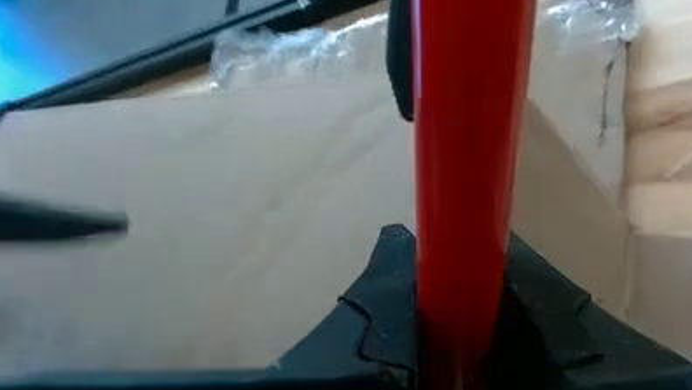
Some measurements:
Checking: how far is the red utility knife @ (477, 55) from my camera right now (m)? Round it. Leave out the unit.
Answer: 0.05
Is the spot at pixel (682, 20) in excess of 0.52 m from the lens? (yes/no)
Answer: no
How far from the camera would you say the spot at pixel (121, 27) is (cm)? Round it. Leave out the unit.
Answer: 253
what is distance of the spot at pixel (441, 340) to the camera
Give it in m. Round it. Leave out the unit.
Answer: 0.07
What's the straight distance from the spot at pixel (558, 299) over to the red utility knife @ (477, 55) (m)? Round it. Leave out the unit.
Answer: 0.04
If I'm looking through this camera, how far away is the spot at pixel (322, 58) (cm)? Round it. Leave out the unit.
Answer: 38
